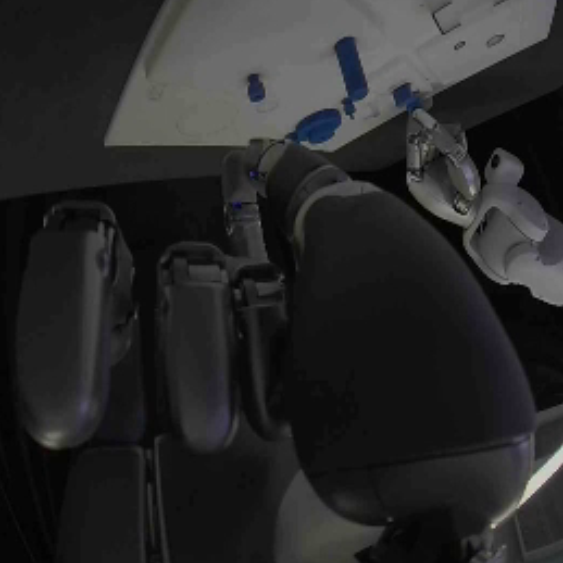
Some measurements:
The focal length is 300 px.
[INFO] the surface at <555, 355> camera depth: 35.9 in
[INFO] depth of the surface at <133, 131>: 9.4 in
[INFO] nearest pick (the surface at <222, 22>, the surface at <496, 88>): The surface at <222, 22>
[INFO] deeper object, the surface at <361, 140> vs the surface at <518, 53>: The surface at <361, 140>
